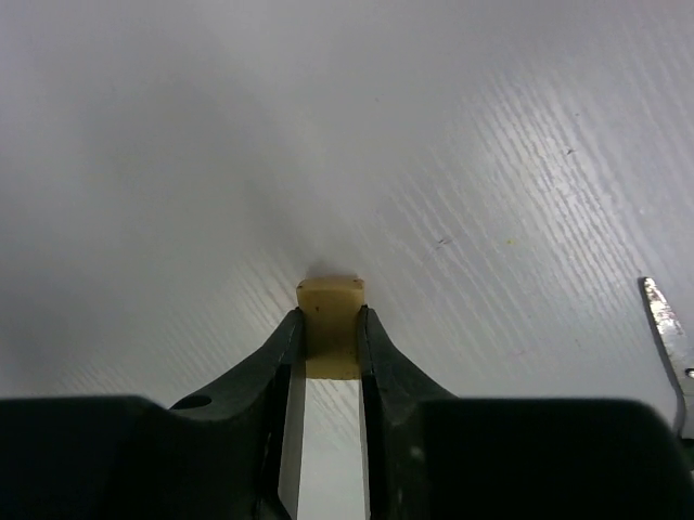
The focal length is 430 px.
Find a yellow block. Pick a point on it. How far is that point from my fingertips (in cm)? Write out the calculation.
Where the fingertips would meet: at (334, 318), depth ≈ 14.9 cm
Yellow block: at (331, 300), depth ≈ 13.8 cm
Forward = object depth − fingertip depth = 13.8 − 14.9 = -1.1 cm
Right of the fingertips ≈ -0.1 cm
Down from the fingertips ≈ -0.7 cm
Distance = √(forward² + right² + down²) = √((-1.1)² + (-0.1)² + (-0.7)²) = 1.3 cm
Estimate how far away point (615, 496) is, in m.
0.03
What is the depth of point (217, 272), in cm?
15.1
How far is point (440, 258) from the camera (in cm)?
14.7
